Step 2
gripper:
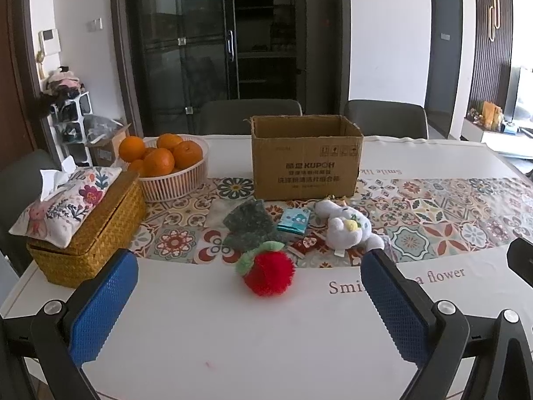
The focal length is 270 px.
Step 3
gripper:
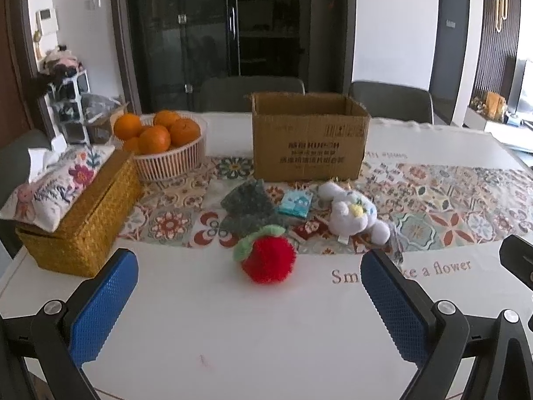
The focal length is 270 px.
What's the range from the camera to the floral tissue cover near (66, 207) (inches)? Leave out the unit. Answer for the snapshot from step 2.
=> 14.3
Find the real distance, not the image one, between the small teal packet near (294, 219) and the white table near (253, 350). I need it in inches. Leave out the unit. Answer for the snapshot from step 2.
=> 10.1
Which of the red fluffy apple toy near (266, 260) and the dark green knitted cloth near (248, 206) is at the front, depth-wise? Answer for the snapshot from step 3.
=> red fluffy apple toy
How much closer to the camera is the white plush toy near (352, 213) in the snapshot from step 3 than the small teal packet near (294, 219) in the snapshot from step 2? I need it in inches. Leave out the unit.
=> 3.9
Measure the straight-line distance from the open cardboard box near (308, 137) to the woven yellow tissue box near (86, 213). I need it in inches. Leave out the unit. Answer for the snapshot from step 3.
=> 16.4
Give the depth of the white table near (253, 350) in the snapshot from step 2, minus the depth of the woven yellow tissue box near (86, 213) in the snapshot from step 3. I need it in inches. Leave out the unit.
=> -2.4
